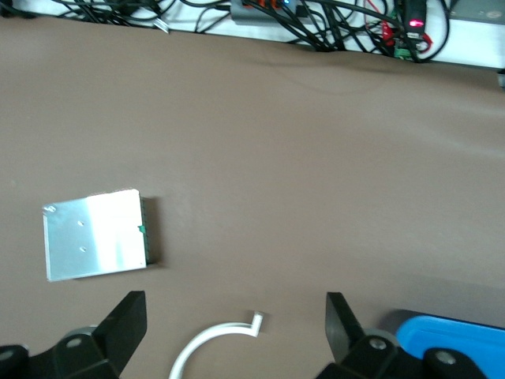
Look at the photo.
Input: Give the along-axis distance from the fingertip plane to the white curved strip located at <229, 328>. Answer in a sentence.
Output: The along-axis distance from the fingertips to the white curved strip located at <229, 328> works out to 19.9 cm.
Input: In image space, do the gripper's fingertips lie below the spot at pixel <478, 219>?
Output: Yes.
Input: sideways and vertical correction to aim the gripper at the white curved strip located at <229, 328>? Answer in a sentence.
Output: To line the gripper up with the white curved strip located at <229, 328>, it should move 2.2 cm to the left and 12.1 cm down.
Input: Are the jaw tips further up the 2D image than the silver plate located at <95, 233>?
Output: No.
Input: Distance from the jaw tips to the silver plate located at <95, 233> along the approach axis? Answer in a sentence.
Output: The approach depth from the fingertips to the silver plate located at <95, 233> is about 22.2 cm.
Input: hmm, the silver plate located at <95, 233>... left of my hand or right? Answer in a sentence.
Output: With respect to the fingers, the silver plate located at <95, 233> is located on the left.
